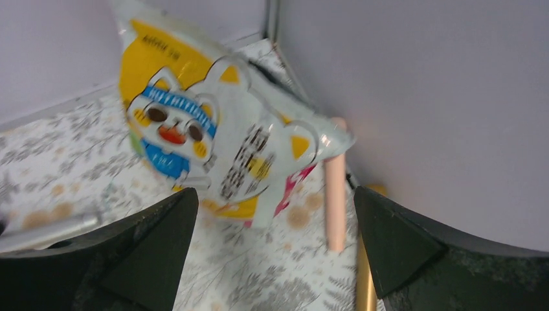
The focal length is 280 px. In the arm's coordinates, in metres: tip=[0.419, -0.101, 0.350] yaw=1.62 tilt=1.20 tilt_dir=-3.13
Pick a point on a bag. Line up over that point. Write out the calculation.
Bag: at (227, 134)
Where the gripper would land: (258, 233)
Error right in the picture ≈ -0.041 m
Error up in the picture ≈ 0.089 m
Picture right, in the arm's axes = (cos(yaw), sin(yaw)) = (cos(1.62), sin(1.62)) = (-0.049, 0.999)
Picture up, in the arm's axes = (-sin(yaw), cos(yaw)) = (-0.999, -0.049)
Move = error right × picture right + error up × picture up = -0.041 × (-0.049, 0.999) + 0.089 × (-0.999, -0.049) = (-0.087, -0.045) m
New position = tip + move = (0.419, -0.101) + (-0.087, -0.045) = (0.332, -0.146) m
Distance to move = √((-0.087)² + (-0.045)²) = 0.098 m
Lined up already (within 0.02 m)? 0.098 ≥ 0.02, so no
